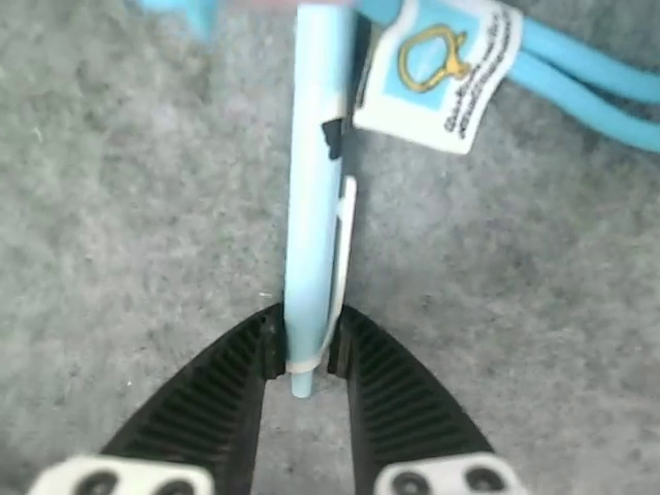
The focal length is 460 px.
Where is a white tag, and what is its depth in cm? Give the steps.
Position in the image: (440, 61)
Edge pixels: (375, 49), (498, 84)
Size in the image = sqrt((498 - 375)^2 + (84 - 49)^2) = 128 px
True size ≈ 2.7 cm
Distance = focal length * true size / size in the image = 460 * 2.7 / 128 = 9.7 cm
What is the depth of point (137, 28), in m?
0.10
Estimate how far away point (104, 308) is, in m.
0.12
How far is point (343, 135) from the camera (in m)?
0.10
